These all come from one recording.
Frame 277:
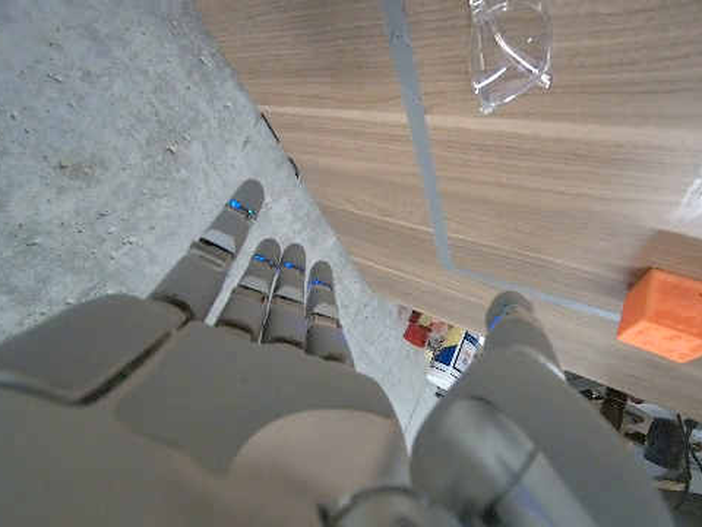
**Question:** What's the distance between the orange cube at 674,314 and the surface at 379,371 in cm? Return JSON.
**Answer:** {"answer_cm": 83.5}

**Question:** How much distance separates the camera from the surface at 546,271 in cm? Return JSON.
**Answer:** {"answer_cm": 39.7}

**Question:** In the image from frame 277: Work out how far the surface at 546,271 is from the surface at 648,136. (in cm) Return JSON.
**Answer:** {"answer_cm": 19.9}

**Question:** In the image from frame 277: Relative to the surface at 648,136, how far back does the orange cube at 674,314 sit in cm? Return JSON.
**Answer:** {"answer_cm": 6.9}

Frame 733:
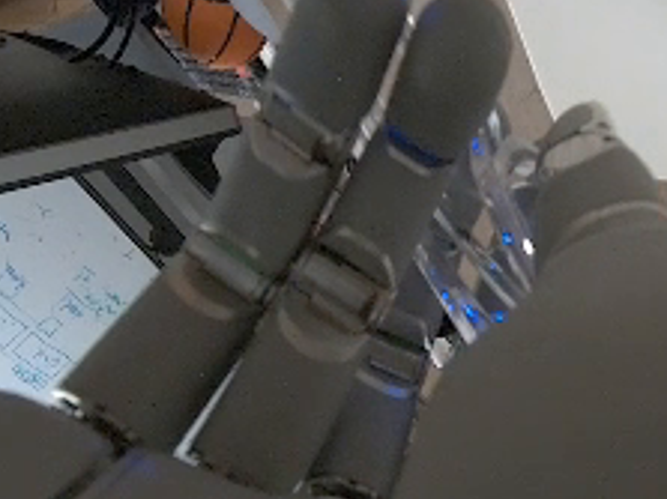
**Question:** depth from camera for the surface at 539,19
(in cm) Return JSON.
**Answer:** {"answer_cm": 24.4}

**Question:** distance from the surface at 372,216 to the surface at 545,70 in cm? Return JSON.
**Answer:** {"answer_cm": 17.7}

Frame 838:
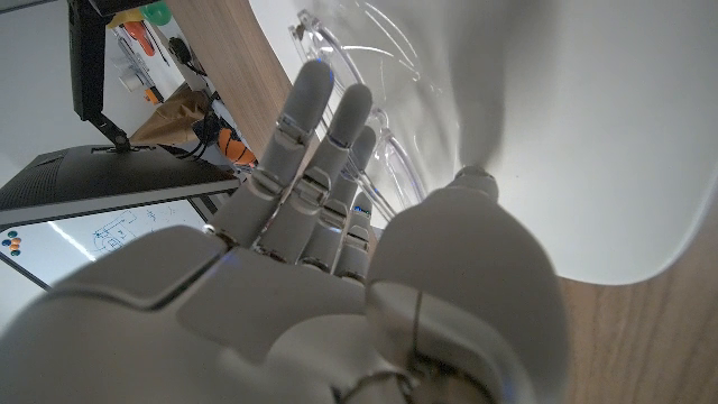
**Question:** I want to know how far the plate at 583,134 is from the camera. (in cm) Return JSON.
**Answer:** {"answer_cm": 9.5}

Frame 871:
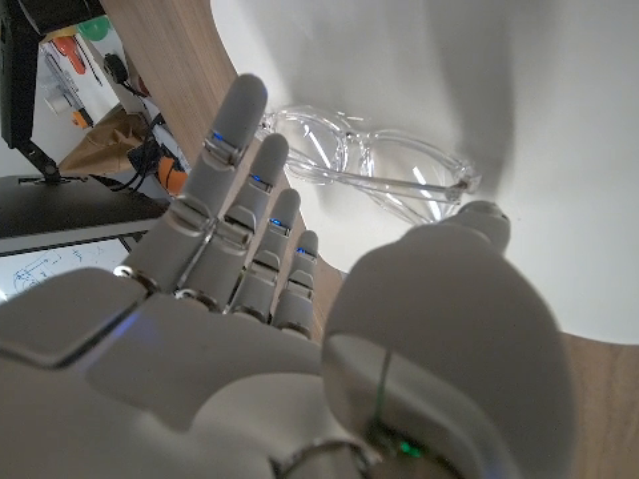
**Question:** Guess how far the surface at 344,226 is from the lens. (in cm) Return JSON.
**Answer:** {"answer_cm": 21.4}

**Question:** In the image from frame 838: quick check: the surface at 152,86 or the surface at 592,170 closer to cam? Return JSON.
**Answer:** {"answer": "surface at 592,170"}

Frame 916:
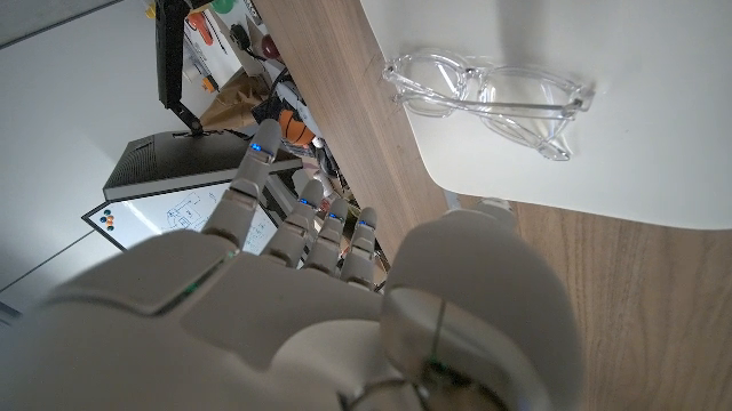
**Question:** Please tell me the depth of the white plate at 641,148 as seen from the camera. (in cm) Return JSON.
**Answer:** {"answer_cm": 13.0}

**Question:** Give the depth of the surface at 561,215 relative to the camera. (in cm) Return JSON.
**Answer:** {"answer_cm": 20.5}

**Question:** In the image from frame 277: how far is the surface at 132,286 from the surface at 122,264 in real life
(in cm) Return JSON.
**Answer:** {"answer_cm": 2.6}

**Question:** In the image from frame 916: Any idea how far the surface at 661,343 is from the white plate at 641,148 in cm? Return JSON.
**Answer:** {"answer_cm": 18.2}

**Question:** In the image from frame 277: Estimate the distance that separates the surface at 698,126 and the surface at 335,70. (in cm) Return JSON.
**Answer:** {"answer_cm": 26.5}

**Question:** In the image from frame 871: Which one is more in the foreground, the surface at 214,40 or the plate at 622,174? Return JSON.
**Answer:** {"answer": "plate at 622,174"}

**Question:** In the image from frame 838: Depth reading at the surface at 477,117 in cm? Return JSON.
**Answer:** {"answer_cm": 12.1}

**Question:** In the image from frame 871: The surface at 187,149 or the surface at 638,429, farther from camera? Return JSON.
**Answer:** {"answer": "surface at 187,149"}

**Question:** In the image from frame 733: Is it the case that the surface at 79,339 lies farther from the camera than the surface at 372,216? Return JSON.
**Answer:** {"answer": true}

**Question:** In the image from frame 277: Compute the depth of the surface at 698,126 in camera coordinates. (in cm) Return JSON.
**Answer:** {"answer_cm": 20.4}

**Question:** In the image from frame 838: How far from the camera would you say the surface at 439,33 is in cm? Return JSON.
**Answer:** {"answer_cm": 11.1}

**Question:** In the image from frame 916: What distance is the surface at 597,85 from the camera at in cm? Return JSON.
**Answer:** {"answer_cm": 13.0}

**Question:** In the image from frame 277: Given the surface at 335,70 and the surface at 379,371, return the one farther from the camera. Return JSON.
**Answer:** {"answer": "surface at 379,371"}

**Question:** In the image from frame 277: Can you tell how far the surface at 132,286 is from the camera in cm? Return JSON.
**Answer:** {"answer_cm": 35.0}

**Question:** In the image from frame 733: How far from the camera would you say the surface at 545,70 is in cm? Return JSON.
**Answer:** {"answer_cm": 25.7}

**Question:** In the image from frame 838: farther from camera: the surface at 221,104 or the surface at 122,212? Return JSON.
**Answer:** {"answer": "surface at 122,212"}

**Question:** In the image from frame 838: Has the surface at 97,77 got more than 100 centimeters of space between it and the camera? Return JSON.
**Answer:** {"answer": false}

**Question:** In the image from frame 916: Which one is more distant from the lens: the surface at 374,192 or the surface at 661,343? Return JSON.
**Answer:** {"answer": "surface at 374,192"}

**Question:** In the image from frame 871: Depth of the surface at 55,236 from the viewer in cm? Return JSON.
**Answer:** {"answer_cm": 43.9}

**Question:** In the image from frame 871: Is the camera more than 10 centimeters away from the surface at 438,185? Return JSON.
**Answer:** {"answer": true}

